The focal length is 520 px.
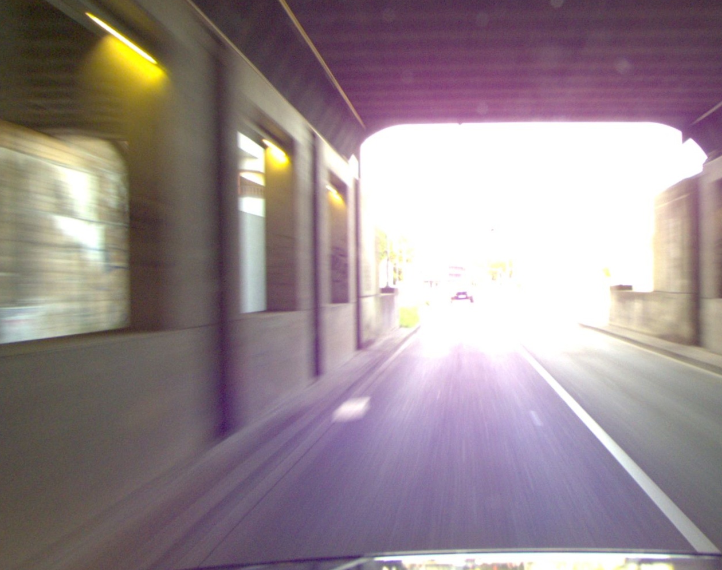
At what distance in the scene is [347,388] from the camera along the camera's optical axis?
27.3 ft

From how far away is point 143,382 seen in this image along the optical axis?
13.4 feet

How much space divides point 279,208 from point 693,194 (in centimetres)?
855

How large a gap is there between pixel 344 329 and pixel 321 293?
1.71 metres

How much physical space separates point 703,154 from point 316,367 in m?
8.69

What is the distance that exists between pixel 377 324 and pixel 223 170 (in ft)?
28.3

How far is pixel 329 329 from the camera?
9031mm

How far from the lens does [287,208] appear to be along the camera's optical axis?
7437mm

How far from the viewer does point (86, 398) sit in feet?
11.5

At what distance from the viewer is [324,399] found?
7.52 metres

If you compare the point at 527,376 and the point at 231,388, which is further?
the point at 527,376

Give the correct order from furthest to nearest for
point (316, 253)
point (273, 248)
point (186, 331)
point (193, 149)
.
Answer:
point (316, 253) → point (273, 248) → point (193, 149) → point (186, 331)

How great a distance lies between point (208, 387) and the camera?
5.20 meters

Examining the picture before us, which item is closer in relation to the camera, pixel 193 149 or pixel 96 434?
pixel 96 434

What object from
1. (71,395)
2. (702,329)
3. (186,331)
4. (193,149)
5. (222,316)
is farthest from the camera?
(702,329)

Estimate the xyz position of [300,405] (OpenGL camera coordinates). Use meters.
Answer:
(-0.72, -1.60, -7.22)

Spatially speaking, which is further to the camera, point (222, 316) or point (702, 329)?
point (702, 329)

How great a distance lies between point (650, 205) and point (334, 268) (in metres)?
8.49

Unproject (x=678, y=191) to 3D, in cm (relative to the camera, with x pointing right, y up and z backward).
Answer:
(724, 215, -1075)

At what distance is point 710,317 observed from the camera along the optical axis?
938cm

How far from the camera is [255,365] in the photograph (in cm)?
592

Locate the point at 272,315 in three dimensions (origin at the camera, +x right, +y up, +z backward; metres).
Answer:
(-1.12, -0.41, -7.49)

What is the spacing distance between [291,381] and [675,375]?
20.8 ft
